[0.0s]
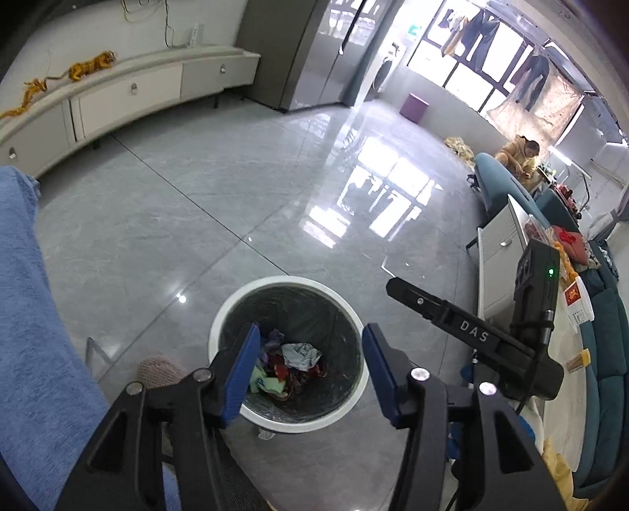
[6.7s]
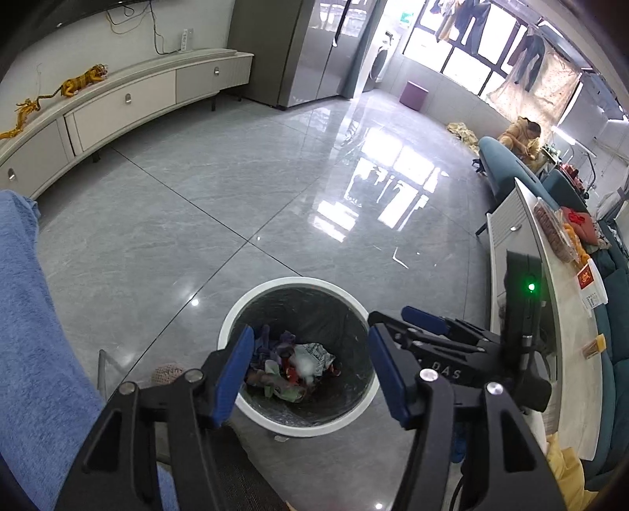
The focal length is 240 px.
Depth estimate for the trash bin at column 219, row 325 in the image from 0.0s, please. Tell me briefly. Roughly 32.1 cm from the viewpoint.
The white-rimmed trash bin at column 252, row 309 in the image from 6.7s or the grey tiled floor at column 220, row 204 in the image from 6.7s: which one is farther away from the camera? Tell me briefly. The grey tiled floor is deeper.
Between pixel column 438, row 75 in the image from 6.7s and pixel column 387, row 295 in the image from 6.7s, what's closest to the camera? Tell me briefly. Pretty sure it's pixel column 387, row 295 in the image from 6.7s.
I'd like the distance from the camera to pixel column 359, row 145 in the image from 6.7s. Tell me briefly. Around 132.8 cm.
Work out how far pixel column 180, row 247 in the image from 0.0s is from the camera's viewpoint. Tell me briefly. Around 65.6 cm.
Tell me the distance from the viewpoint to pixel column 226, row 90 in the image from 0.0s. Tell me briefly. Looks like 137.4 cm.
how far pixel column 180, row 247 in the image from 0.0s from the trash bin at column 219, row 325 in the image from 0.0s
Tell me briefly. ~45.0 cm
